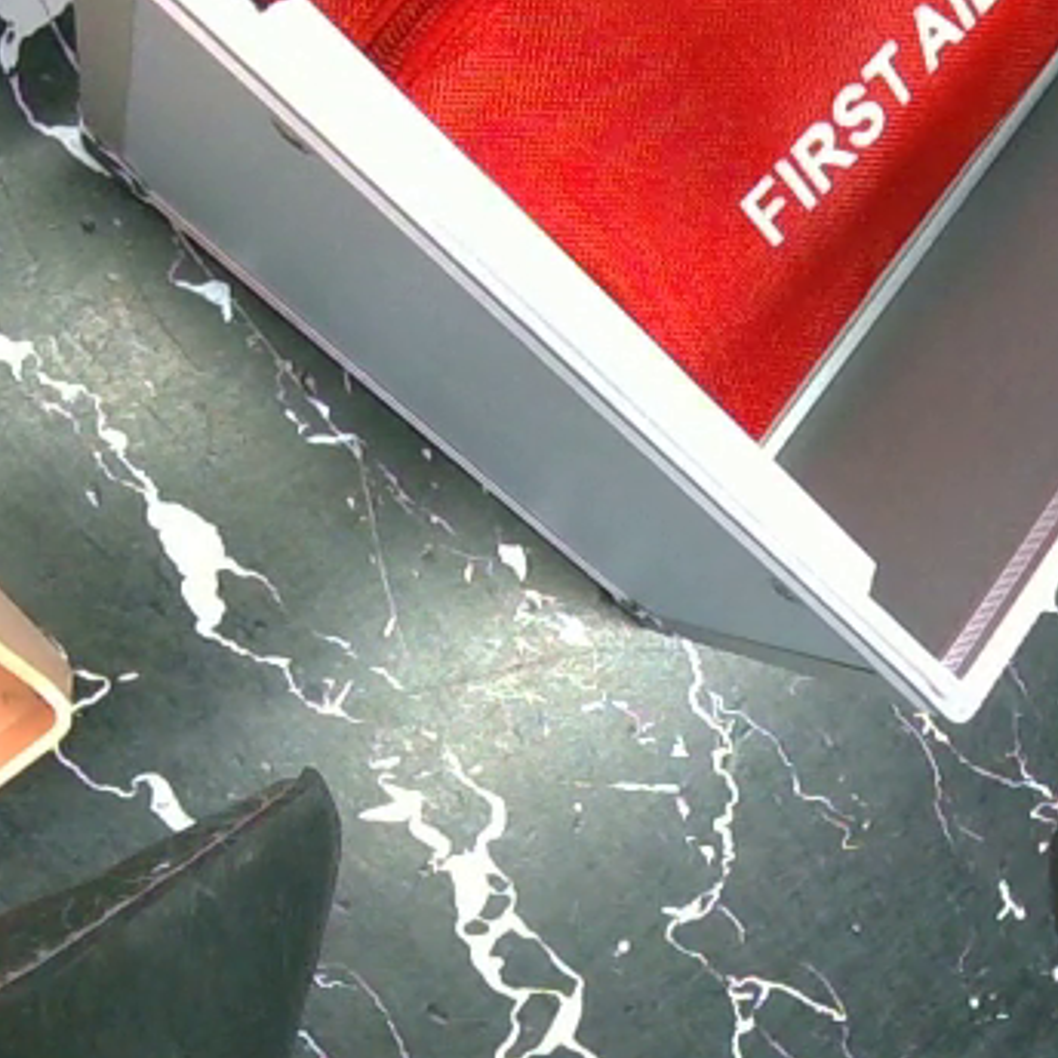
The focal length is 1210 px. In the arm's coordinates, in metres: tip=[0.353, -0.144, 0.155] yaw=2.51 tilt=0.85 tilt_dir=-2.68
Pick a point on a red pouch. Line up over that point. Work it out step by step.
Red pouch: pixel (733, 109)
Where the gripper would land: (406, 670)
Gap right in the picture ~ 0.061 m
Gap up in the picture ~ 0.119 m
Picture right, in the arm's axes = (cos(yaw), sin(yaw)) = (cos(2.51), sin(2.51)) = (-0.807, 0.590)
Picture up, in the arm's axes = (-sin(yaw), cos(yaw)) = (-0.590, -0.807)
Move = gap right * picture right + gap up * picture up = 0.061 * (-0.807, 0.590) + 0.119 * (-0.590, -0.807) = (-0.119, -0.060) m
New position = tip + move = (0.353, -0.144) + (-0.119, -0.060) = (0.234, -0.204) m
Length of the move = sqrt((-0.119)**2 + (-0.060)**2) = 0.133 m
Lined up already (within 0.02 m)? 0.133 >= 0.02, so no
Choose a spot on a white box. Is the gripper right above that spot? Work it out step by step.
White box: pixel (896, 533)
Where the gripper would land: (406, 670)
Gap right in the picture ~ 0.073 m
Gap up in the picture ~ 0.032 m
Picture right, in the arm's axes = (cos(yaw), sin(yaw)) = (cos(2.51), sin(2.51)) = (-0.807, 0.590)
Picture up, in the arm's axes = (-sin(yaw), cos(yaw)) = (-0.590, -0.807)
Move = gap right * picture right + gap up * picture up = 0.073 * (-0.807, 0.590) + 0.032 * (-0.590, -0.807) = (-0.078, 0.017) m
New position = tip + move = (0.353, -0.144) + (-0.078, 0.017) = (0.275, -0.127) m
Length of the move = sqrt((-0.078)**2 + 0.017**2) = 0.080 m
Lined up (within 0.02 m)? 0.080 >= 0.02, so no
